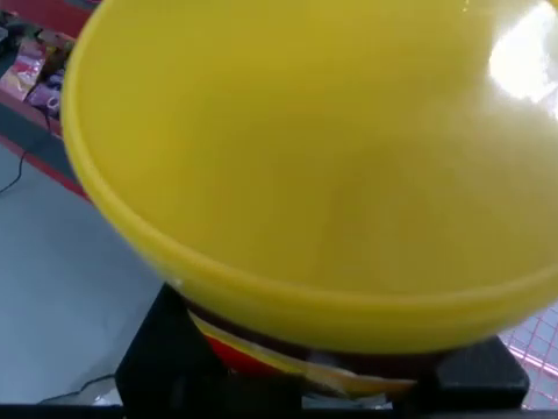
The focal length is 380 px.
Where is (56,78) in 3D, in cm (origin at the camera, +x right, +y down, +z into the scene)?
(-55.9, -32.8, 94.6)

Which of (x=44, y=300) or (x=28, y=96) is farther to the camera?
(x=44, y=300)

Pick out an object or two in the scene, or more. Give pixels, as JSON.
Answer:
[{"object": "yellow lid", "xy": [349, 151]}]

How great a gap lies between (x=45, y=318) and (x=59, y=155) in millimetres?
556

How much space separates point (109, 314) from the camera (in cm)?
118.7

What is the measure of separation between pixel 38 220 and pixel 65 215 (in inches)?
4.11

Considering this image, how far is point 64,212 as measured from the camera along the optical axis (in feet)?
4.429

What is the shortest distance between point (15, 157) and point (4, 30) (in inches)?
24.23

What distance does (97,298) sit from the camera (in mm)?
1213

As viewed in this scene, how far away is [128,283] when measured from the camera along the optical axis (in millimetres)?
1218

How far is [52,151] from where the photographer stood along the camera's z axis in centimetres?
135.0

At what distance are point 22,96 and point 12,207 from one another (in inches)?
24.86

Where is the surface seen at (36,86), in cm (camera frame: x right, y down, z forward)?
(-60.7, -30.7, 94.2)

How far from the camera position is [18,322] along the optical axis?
1221 mm

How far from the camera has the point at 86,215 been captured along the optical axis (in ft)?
4.367

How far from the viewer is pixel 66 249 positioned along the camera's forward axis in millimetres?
1295
